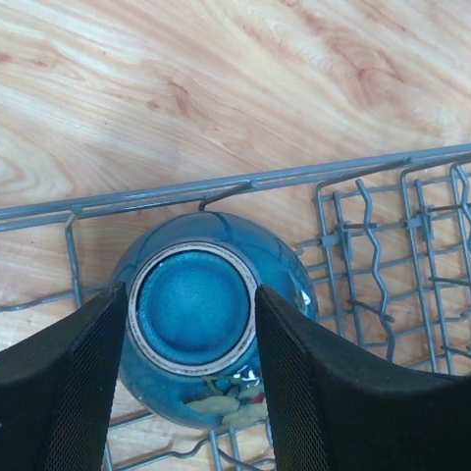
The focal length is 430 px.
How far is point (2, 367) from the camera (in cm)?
7.5
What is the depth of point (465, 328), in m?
0.366
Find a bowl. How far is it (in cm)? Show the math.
Pixel: (193, 269)
Edges: (154, 411), (252, 222)
Apparent size = √((252 − 154)² + (411 − 222)²) = 213 px
Physical size ≈ 10.2 cm
Depth = focal length × physical size / apparent size = 430 × 10.2 / 213 = 20.6 cm
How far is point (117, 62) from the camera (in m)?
0.275
